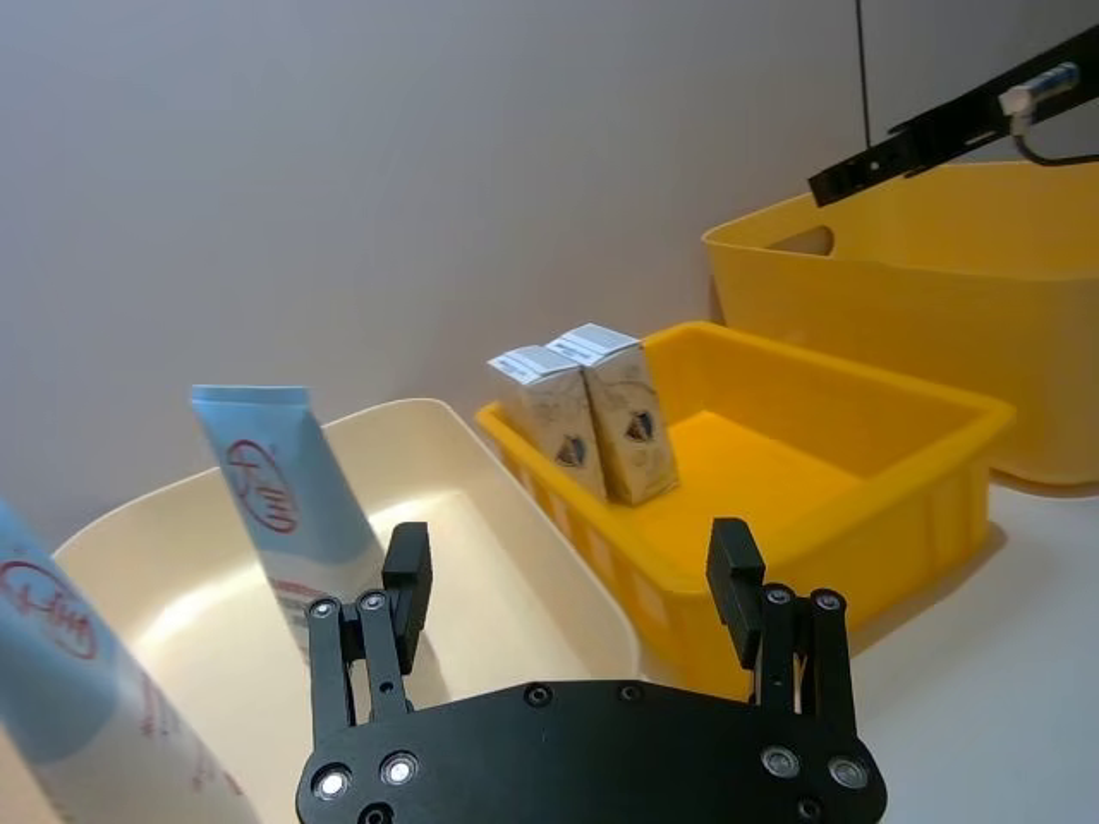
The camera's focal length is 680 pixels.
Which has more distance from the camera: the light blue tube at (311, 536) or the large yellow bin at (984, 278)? large yellow bin
